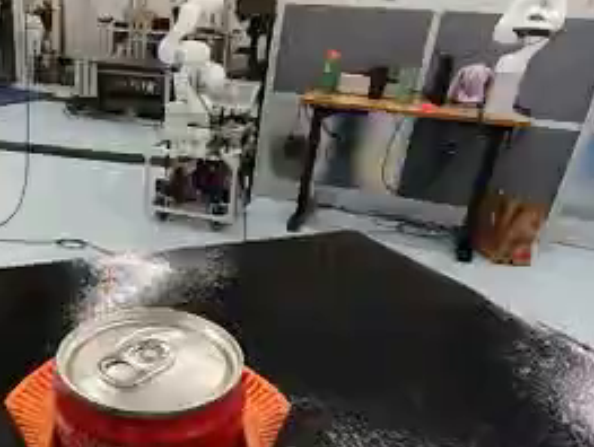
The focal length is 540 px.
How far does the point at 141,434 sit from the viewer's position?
0.409 feet

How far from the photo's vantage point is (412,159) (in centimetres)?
366.1

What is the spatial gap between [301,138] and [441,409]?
11.032 feet

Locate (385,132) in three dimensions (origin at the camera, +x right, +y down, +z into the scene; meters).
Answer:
(0.504, -0.536, 3.651)

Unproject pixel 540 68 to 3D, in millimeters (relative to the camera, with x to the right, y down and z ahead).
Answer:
(1259, -804, 3457)

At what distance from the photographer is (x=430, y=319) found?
46.1 cm

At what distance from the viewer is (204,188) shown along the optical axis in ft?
10.017

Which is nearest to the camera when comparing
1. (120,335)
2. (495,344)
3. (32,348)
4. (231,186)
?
(120,335)

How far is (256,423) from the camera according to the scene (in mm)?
157

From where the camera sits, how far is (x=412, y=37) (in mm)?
3377

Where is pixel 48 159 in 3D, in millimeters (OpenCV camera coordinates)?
(-1840, -499, 3850)

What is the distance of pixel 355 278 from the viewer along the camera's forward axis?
51.1 centimetres

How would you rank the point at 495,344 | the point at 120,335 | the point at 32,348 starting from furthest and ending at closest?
the point at 495,344 > the point at 32,348 > the point at 120,335

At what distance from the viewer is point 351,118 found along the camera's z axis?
12.023 feet

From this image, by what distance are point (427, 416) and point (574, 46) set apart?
349.1cm

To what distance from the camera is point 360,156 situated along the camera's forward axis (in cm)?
371.7

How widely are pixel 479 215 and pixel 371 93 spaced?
892 millimetres

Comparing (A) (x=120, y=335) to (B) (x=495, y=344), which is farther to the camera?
(B) (x=495, y=344)

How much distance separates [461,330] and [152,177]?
3051 mm

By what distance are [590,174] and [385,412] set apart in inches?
141.53

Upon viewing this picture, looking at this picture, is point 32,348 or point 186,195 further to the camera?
point 186,195

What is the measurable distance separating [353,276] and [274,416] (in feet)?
1.179
